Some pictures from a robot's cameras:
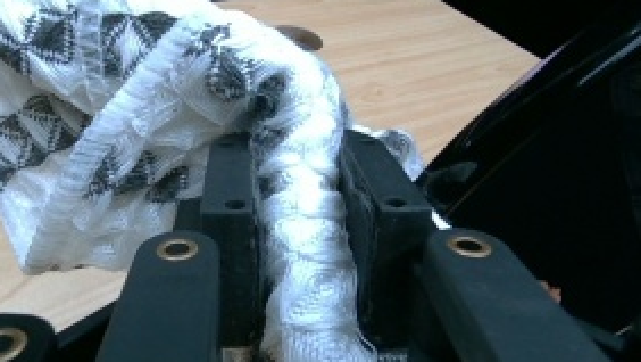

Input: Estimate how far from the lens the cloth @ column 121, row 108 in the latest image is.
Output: Depth: 9.5 centimetres.
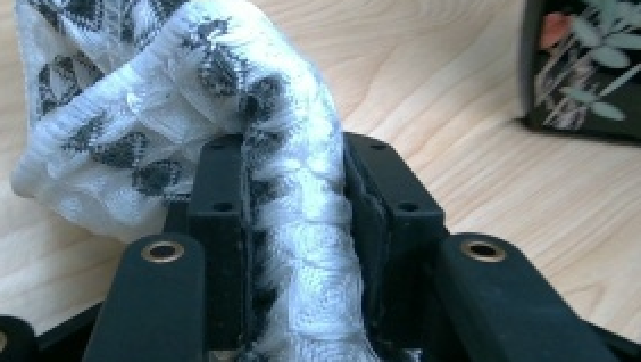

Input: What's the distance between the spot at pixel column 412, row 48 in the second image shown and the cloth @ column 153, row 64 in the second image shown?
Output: Somewhere around 17.5 centimetres.
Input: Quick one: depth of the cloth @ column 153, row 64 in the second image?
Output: The camera is 9.8 centimetres from the cloth @ column 153, row 64 in the second image.
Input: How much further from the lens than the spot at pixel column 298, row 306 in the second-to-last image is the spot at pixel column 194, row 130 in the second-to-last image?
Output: Estimated 2.2 centimetres.
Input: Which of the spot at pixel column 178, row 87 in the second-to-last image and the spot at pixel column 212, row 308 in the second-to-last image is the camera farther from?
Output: My answer is the spot at pixel column 178, row 87 in the second-to-last image.
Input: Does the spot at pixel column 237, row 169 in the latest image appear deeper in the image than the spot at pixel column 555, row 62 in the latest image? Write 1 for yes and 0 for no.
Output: 0
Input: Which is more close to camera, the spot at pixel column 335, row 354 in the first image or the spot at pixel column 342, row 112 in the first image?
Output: The nearer one is the spot at pixel column 335, row 354 in the first image.
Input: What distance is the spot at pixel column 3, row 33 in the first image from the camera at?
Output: 8.9 centimetres or so.
